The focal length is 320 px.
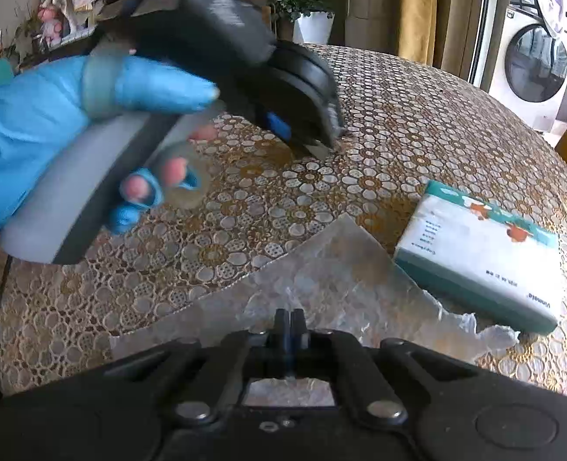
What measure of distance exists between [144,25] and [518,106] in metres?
1.933

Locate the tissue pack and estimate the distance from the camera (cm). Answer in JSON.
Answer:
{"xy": [484, 257], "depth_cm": 16.4}

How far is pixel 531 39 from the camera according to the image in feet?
3.457

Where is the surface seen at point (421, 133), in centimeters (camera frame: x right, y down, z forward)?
(14.7, -10.6, 31.6)

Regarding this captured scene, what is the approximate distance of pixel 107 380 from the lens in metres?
0.061

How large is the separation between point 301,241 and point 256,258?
0.105ft

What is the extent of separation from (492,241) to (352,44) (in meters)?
1.732

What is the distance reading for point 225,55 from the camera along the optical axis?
108 millimetres

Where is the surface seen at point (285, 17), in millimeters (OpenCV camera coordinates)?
(5, -1095, 1410)

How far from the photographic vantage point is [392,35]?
4.444 feet

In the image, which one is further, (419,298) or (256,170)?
(256,170)

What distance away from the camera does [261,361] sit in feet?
0.294

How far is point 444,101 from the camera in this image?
38.8 cm

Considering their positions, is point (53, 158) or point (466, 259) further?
point (466, 259)

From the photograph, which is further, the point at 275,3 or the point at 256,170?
the point at 275,3

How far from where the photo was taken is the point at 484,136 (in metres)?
0.319

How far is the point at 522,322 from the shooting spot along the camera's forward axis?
146 millimetres

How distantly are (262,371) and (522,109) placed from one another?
1963 mm
